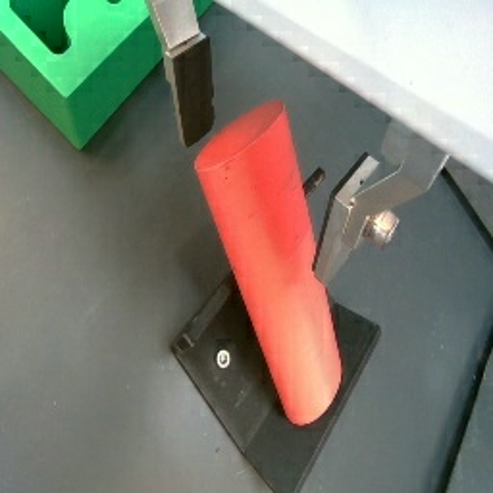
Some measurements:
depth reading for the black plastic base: 22cm
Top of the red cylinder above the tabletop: 12cm
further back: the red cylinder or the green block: The green block
